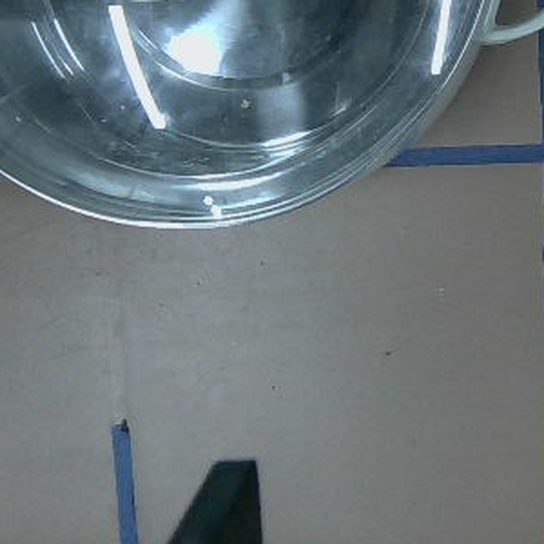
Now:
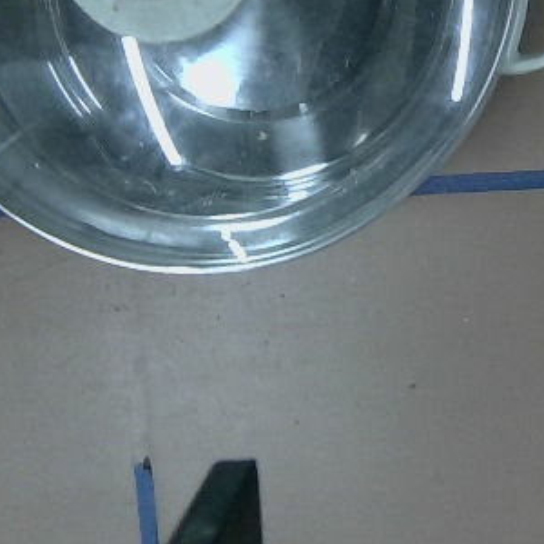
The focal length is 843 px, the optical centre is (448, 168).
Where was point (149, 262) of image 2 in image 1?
[131, 216]
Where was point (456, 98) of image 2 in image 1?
[435, 66]
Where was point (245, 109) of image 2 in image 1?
[228, 77]
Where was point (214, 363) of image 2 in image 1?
[193, 328]
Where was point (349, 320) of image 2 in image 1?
[326, 288]
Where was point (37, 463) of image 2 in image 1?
[16, 424]
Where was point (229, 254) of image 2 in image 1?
[210, 212]
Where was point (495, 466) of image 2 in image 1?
[467, 434]
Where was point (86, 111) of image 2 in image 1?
[69, 73]
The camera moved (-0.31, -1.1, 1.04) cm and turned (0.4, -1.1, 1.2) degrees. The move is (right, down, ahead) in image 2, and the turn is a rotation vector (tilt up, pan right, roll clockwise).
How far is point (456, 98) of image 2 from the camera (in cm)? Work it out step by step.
Match in image 1: (435, 66)
Lens distortion: small
Corrected for the turn = (435, 66) rotated by (-0.4, 1.1, -1.2) degrees = (449, 72)
Parallax in y = 72 - 98 = -26 px
Pixels from centre = 72 - 168 = -96 px
Depth = (focal length * move down - pixels from centre * move ahead) / parallax = (843 * (-1.1) - (-96) * 1.04) / (-26) = (-927.3 - (-99.84)) / (-26) = -827.46 / (-26) = 31.8 cm
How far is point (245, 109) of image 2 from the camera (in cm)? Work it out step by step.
Match in image 1: (228, 77)
Lens distortion: small
Corrected for the turn = (228, 77) rotated by (-0.4, 1.1, -1.2) degrees = (244, 88)
Parallax in y = 88 - 109 = -21 px
Pixels from centre = 88 - 168 = -80 px
Depth = (focal length * move down - pixels from centre * move ahead) / parallax = (843 * (-1.1) - (-80) * 1.04) / (-21) = (-927.3 - (-83.2)) / (-21) = -844.1 / (-21) = 40.2 cm
